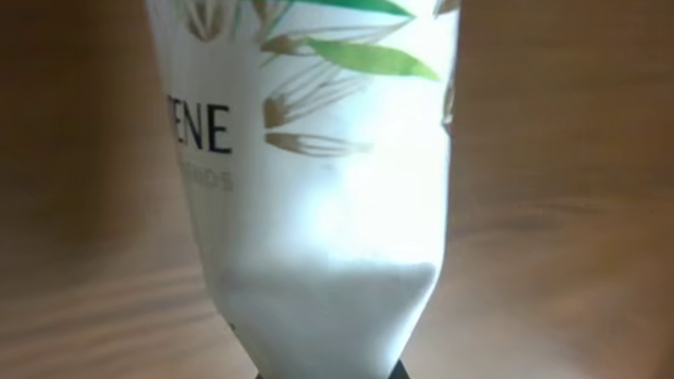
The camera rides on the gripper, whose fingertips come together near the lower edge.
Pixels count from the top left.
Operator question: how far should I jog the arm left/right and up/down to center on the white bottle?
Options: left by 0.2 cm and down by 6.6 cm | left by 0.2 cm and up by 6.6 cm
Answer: left by 0.2 cm and up by 6.6 cm
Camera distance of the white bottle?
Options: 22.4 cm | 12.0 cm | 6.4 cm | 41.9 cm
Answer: 6.4 cm
